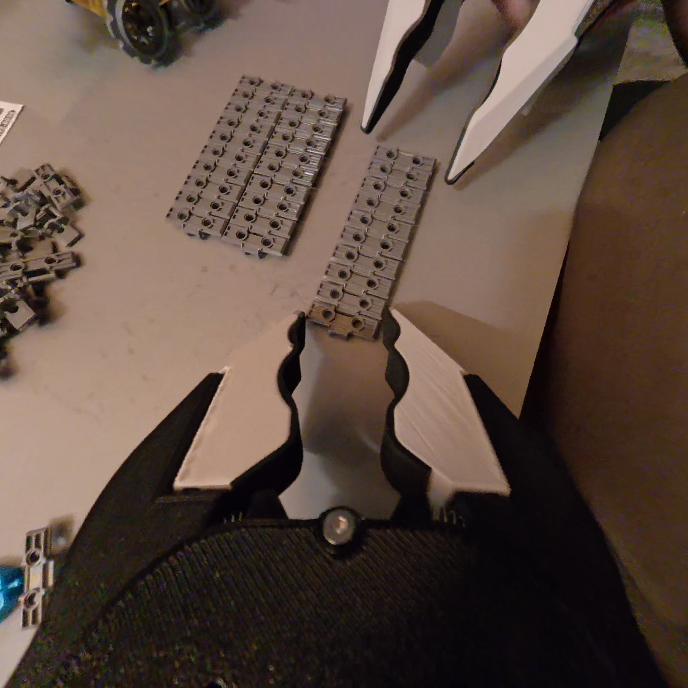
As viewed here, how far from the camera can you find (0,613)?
0.412ft

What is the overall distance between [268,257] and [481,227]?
4.94 inches

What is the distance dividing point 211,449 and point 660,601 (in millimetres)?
157

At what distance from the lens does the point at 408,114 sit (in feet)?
0.63

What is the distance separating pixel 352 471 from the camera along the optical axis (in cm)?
13.9

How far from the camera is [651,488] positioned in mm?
109

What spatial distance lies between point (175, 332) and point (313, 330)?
3.05 inches

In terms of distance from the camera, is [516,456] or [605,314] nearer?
[516,456]

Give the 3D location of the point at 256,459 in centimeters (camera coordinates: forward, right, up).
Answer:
(6.7, -2.0, -2.7)

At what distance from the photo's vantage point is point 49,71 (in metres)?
0.22

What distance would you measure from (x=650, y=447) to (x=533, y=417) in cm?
4.0

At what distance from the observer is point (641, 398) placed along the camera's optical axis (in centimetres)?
11.9

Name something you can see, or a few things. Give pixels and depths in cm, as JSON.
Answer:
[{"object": "single grey track strip", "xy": [374, 242], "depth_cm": 16.4}, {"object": "wider track panel", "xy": [256, 167], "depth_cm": 17.7}]

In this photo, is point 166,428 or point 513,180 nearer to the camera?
point 166,428

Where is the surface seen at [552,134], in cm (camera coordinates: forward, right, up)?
(18.2, 13.2, 13.2)

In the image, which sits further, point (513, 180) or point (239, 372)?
point (513, 180)

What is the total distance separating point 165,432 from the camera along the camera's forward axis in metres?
0.07

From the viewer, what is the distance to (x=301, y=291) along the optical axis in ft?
0.54
